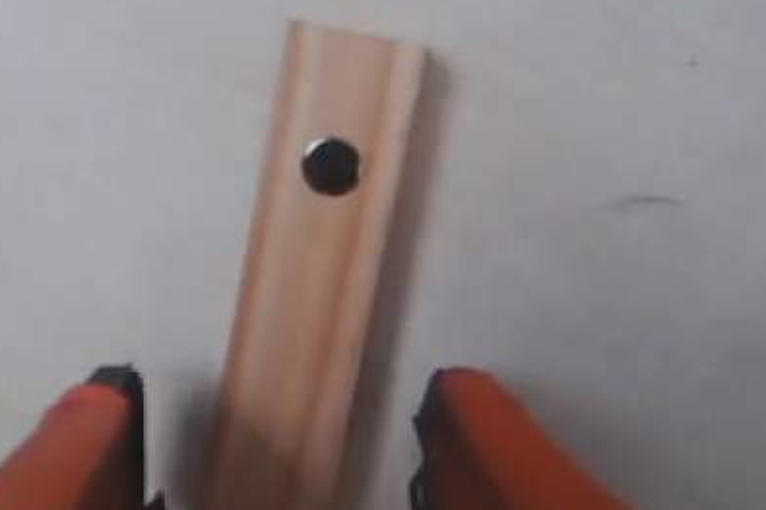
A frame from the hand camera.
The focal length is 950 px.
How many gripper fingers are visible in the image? Two gripper fingers
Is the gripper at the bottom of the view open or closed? Open
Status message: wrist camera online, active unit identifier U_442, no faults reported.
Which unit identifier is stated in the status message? The stated unit identifier is U_442.
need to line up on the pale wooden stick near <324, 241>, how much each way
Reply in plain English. Depth aside, aligning with the pale wooden stick near <324, 241> needs a move of 0.5 cm to the right and 2.3 cm up.
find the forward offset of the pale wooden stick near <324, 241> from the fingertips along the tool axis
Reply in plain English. Moving straight along its axis, the tool tip reaches the level of the pale wooden stick near <324, 241> after 0.9 cm.
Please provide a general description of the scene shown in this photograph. A strip of pale wood with a dark, round, shiny-edged spot near its upper end lies on a light grey surface. Two orange and black gripper fingers extend into view from the lower corners, one on either side of the strip. A faint dark mark is visible on the surface to the right.
